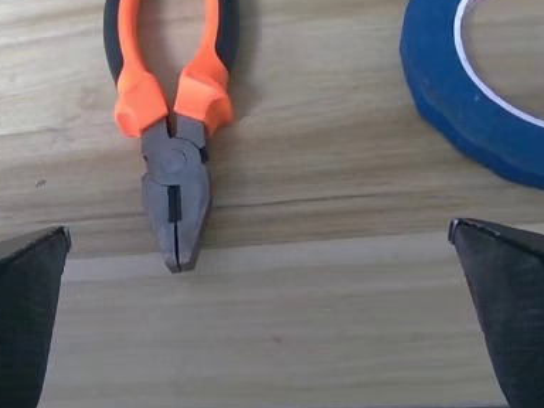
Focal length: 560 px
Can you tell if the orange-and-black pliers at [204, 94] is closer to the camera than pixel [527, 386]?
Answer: no
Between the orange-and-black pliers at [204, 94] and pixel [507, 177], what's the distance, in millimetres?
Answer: 109 mm
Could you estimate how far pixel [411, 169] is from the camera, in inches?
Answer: 8.2 in
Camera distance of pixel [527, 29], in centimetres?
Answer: 22.8 cm
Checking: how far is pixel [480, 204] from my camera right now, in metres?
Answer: 0.201 m
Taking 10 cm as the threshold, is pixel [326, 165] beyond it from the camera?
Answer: yes
